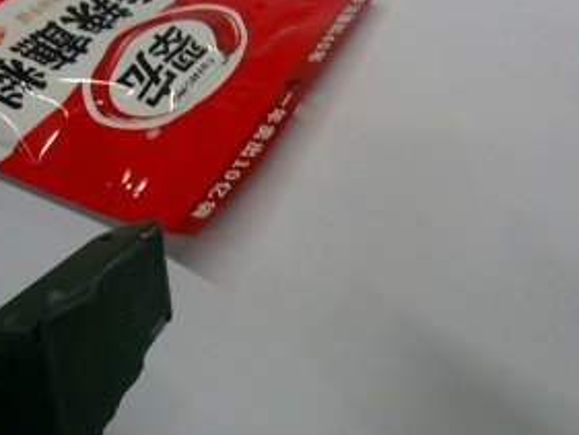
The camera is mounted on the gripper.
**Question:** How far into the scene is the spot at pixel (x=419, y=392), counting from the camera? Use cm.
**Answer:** 12.8 cm

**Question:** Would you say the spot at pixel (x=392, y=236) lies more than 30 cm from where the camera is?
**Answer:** no

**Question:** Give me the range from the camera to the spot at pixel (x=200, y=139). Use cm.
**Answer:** 17.8 cm

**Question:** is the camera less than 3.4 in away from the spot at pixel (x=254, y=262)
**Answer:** no

